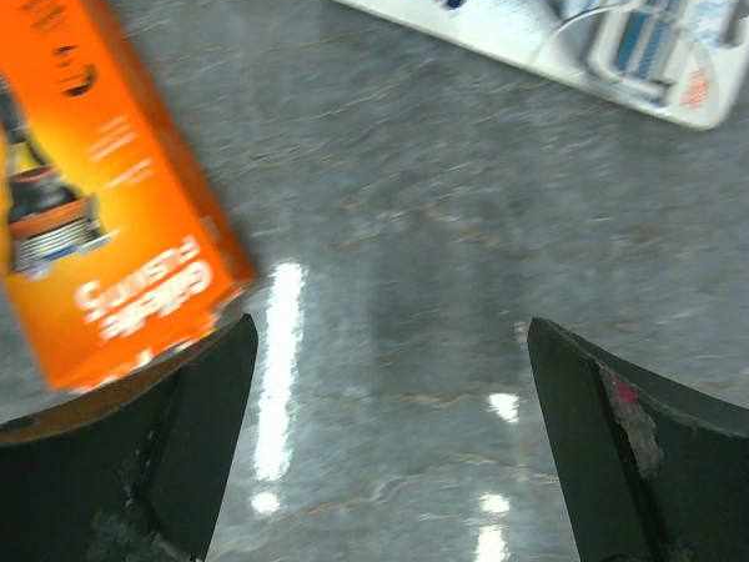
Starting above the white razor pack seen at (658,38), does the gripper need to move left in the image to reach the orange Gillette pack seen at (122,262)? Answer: yes
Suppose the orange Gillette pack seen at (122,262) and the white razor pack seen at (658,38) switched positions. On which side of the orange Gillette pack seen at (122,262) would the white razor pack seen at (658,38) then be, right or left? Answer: left
